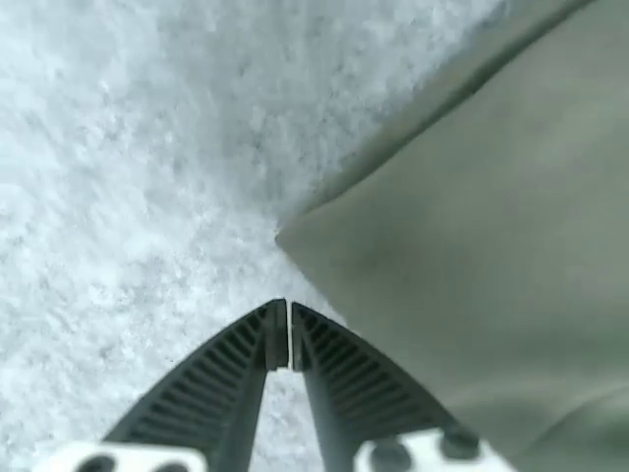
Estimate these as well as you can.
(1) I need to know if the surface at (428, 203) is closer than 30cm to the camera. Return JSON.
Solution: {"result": true}
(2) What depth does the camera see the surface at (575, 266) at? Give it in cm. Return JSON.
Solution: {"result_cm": 15.4}
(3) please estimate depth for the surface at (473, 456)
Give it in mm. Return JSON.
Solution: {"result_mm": 75}
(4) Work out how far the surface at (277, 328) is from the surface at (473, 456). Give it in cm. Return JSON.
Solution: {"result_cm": 6.2}
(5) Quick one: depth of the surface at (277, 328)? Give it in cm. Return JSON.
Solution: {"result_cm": 12.5}
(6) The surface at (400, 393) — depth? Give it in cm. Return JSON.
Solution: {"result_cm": 9.4}
